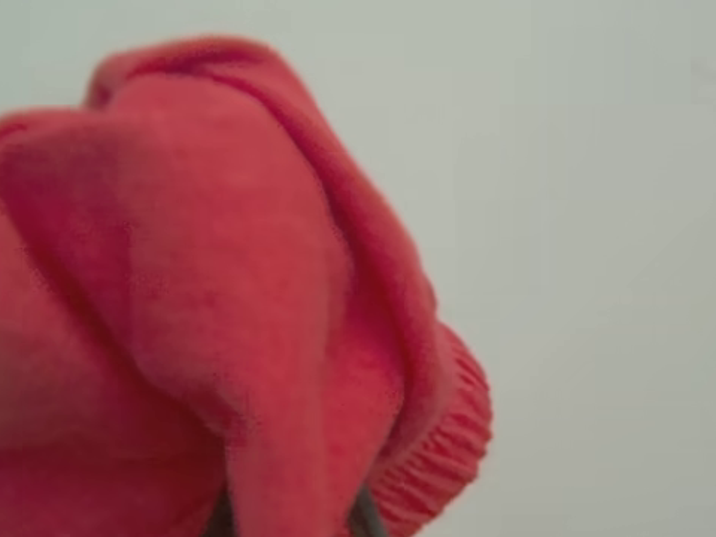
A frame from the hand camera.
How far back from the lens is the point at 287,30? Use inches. That's 17.8 in.
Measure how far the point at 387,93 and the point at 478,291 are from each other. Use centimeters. It comes to 13.5 cm.
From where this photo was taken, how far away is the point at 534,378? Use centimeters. The camera is 49.6 cm from the point at 534,378.
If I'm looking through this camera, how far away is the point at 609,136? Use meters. Around 0.490 m.
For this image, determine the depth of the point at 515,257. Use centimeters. About 48.6 cm.
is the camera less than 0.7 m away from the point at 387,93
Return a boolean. True
